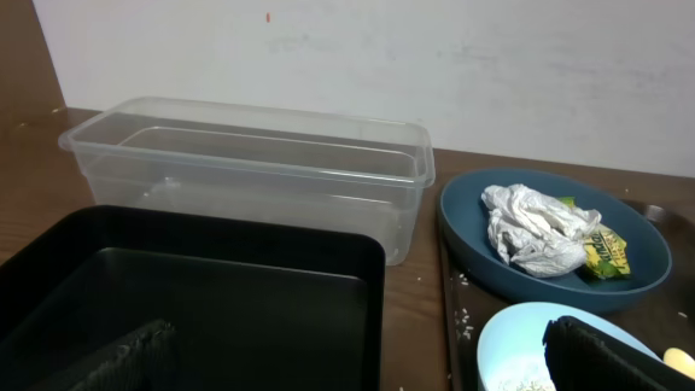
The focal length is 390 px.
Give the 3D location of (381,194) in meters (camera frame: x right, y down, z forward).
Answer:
(0.028, 0.000, 0.315)

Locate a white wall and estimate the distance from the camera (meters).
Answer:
[455,56], 0.542 meters

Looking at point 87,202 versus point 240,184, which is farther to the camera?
point 87,202

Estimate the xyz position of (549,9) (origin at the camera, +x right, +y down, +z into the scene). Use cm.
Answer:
(26.2, -24.1, 49.8)

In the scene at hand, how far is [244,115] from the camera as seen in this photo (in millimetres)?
441

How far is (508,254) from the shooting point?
36.0 cm

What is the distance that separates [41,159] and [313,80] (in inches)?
14.45

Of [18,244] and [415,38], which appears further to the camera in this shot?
[415,38]

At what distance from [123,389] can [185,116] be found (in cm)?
41.4

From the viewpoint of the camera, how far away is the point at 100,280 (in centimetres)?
32.5

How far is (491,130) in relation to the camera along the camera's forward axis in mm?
587

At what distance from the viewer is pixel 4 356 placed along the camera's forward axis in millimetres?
262

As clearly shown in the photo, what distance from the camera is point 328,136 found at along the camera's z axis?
0.430 metres

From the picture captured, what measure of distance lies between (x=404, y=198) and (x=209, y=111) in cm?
25.7

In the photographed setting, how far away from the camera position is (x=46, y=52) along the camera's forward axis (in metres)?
0.620

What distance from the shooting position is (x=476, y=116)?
0.580 metres

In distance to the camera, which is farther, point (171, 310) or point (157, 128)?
point (157, 128)

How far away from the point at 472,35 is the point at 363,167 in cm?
25.8
